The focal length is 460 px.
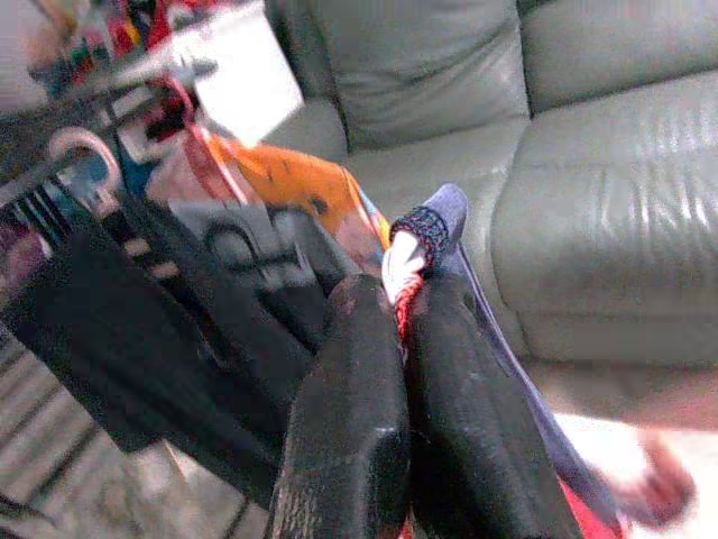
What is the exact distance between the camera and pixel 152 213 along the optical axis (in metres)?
0.502

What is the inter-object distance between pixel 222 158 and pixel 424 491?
1.961ft

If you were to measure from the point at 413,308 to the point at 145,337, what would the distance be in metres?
0.558

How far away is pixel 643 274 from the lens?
0.641 m

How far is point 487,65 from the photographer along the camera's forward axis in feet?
3.548

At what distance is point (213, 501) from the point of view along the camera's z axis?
108.3 centimetres

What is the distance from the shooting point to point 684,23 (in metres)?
0.876

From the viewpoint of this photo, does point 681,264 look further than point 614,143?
No

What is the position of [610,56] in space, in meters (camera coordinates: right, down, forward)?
(0.513, -0.444, 0.939)

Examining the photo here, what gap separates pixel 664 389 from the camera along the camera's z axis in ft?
2.853

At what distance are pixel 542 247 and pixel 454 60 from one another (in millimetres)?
614

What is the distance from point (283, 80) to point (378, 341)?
1346mm

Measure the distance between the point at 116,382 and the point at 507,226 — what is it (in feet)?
2.000

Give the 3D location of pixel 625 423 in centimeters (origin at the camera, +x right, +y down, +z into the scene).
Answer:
(49.6, 28.8, 86.0)

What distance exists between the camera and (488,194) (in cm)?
81.1

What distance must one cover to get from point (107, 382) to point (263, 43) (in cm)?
99.2

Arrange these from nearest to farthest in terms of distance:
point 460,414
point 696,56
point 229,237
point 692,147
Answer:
point 460,414, point 229,237, point 692,147, point 696,56

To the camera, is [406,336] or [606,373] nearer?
[406,336]

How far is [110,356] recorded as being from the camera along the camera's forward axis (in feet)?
1.852

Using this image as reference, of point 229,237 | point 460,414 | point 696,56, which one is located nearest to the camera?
point 460,414

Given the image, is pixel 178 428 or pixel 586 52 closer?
pixel 178 428

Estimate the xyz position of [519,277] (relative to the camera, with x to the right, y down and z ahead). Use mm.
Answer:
(254, 11, 736)

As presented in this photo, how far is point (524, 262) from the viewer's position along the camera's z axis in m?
0.719
